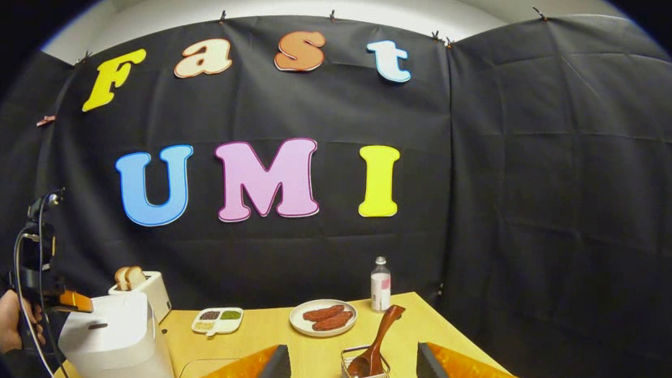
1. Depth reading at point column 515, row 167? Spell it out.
Eighty-two centimetres
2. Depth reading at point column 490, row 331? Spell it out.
Seventy-five centimetres
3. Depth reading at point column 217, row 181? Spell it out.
Eighty-four centimetres
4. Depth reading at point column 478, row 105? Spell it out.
One hundred one centimetres
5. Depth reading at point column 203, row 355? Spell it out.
Forty-five centimetres
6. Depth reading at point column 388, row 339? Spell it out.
Fifty-three centimetres
